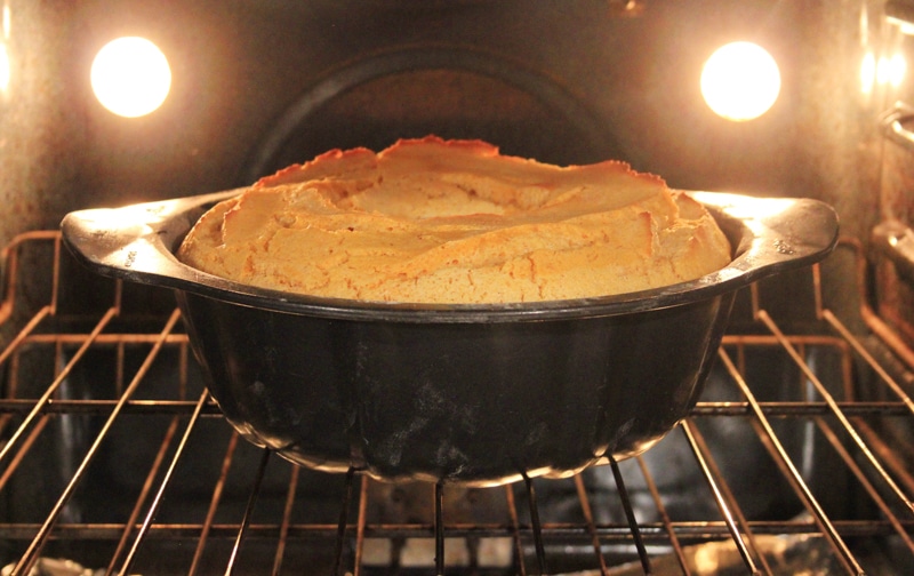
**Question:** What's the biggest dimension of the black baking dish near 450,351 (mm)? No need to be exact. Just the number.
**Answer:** 316

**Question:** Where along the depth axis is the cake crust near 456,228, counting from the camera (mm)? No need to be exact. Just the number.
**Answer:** 618

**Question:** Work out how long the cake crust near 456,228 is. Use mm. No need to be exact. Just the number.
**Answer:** 240

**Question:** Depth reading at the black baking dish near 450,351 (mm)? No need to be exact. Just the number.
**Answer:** 547

